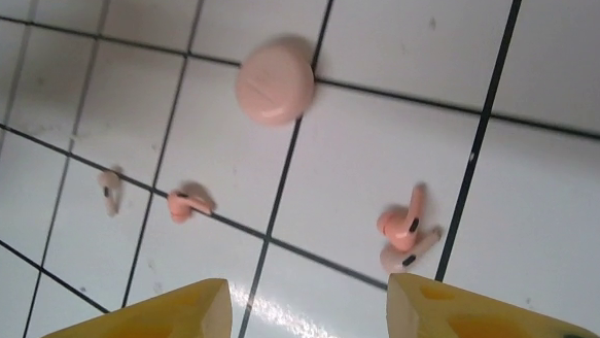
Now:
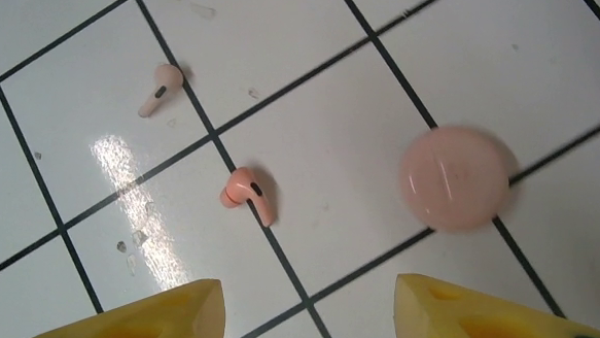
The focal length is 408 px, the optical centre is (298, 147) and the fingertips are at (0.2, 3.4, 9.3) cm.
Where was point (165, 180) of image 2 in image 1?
[147, 240]
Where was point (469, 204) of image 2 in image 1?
[283, 88]
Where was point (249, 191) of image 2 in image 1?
[184, 202]
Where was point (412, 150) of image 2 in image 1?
[237, 91]
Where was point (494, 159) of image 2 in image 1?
[281, 51]
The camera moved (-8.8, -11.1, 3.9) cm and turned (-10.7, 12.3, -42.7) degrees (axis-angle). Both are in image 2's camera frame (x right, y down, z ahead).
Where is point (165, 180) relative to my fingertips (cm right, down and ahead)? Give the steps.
Match in image 1: (147, 240)
Lens distortion: small
Without the rotation = (147, 240) rotated by (10.7, -12.3, 42.7) degrees = (46, 0)
Parallax in y = 0 - 180 = -180 px
Pixels from centre = 0 - 147 = -147 px
Depth = (focal length * move down - pixels from centre * move ahead) / parallax = (408 * (-11.1) - (-147) * 3.9) / (-180) = (-4528.8 - (-573.3)) / (-180) = -3955.5 / (-180) = 22.0 cm
Right of the camera = (x - centre x) * depth / focal length = (165 - 298) * 22.0 / 408 = -7.2 cm
Down from the camera = (y - centre y) * depth / focal length = (180 - 147) * 22.0 / 408 = 1.8 cm
Offset = (right, down, depth) - fingertips = (-7.2, 1.8, 22.0) - (0.2, 3.4, 9.3) = (-7.4, -1.6, 12.7) cm
Would closing now pinch that exact spot? no
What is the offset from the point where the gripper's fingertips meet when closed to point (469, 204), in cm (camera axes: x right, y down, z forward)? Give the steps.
Match in image 1: (283, 88)
Lens distortion: small
Without the rotation = (283, 88) rotated by (10.7, -12.3, 42.7) degrees = (275, -14)
Parallax in y = -14 - 204 = -218 px
Pixels from centre = -14 - 147 = -161 px
Depth = (focal length * move down - pixels from centre * move ahead) / parallax = (408 * (-11.1) - (-161) * 3.9) / (-218) = (-4528.8 - (-627.9)) / (-218) = -3900.9 / (-218) = 17.9 cm
Right of the camera = (x - centre x) * depth / focal length = (469 - 298) * 17.9 / 408 = 7.5 cm
Down from the camera = (y - centre y) * depth / focal length = (204 - 147) * 17.9 / 408 = 2.5 cm
Offset = (right, down, depth) - fingertips = (7.5, 2.5, 17.9) - (0.2, 3.4, 9.3) = (7.3, -0.9, 8.6) cm
Would closing now pinch that exact spot? no
